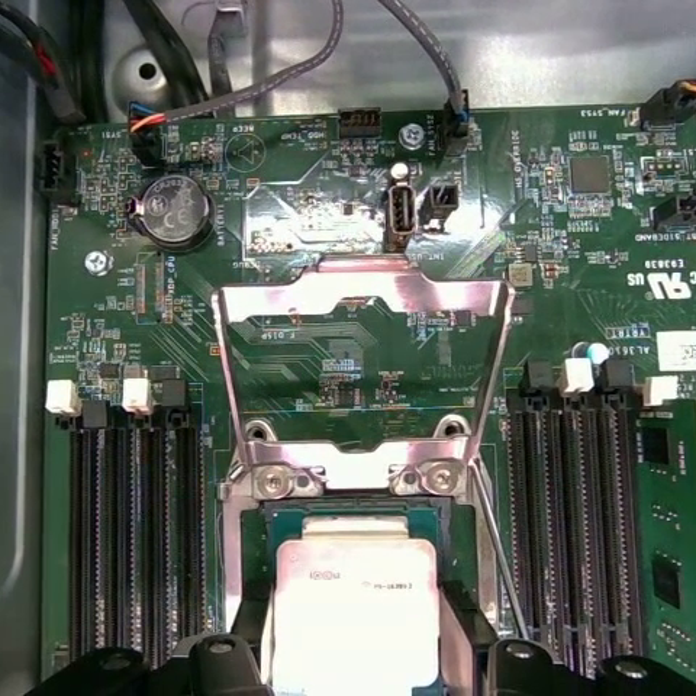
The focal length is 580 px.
1. I'm curious how wide the coin battery is. I need it in cm. Digits only.
2.3
